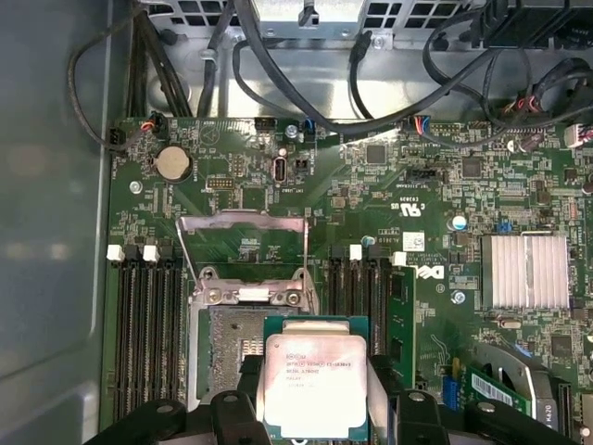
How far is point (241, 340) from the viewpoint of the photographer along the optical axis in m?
0.213

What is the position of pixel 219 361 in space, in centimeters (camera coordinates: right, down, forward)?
(-4.4, 7.8, 21.3)

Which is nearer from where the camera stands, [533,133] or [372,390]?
[372,390]

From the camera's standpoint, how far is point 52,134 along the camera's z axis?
0.175 m

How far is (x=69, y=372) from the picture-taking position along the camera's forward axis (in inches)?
7.47

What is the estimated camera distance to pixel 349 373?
0.152 metres

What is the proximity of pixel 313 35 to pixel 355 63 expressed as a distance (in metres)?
0.087

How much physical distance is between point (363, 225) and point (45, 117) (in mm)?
173

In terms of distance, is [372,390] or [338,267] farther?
[338,267]

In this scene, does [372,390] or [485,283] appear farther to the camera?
[485,283]

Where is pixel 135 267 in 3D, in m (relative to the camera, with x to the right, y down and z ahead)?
(-0.093, 0.024, 0.215)

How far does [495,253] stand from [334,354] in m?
0.120

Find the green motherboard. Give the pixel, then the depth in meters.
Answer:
(408,185), 0.222 meters

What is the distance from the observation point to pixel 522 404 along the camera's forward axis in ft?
0.483

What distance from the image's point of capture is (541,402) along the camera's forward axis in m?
0.146

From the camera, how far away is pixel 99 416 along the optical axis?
21.4cm

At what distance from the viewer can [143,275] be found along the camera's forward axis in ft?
0.706

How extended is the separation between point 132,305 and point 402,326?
0.507 ft
